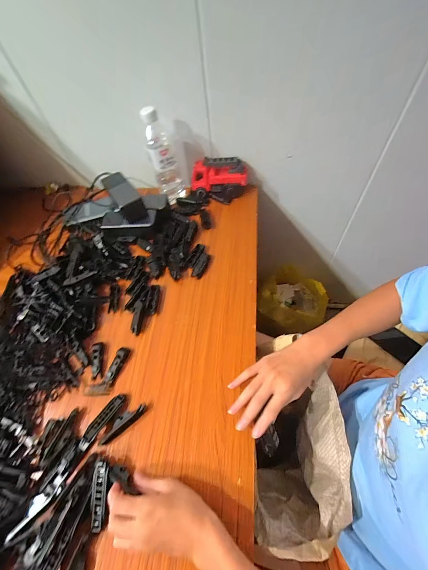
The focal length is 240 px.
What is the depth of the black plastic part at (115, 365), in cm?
41.9
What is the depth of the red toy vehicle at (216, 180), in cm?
61.0
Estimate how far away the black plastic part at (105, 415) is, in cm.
37.2
